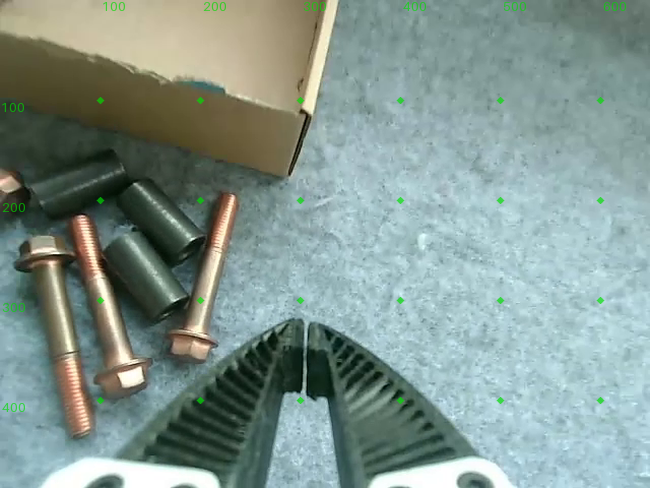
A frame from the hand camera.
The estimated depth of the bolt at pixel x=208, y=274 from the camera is 18.9 centimetres.
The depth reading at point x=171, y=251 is 18.6 centimetres.
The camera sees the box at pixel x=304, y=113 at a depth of 17.6 centimetres.
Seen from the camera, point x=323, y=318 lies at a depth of 20.5 centimetres.
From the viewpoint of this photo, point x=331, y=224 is 22.0 centimetres away.
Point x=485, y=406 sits 21.2 centimetres from the camera.
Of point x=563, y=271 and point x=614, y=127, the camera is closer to point x=563, y=271.
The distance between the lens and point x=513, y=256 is 24.2 centimetres.
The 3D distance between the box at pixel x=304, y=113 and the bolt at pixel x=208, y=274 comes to 7.6 centimetres.
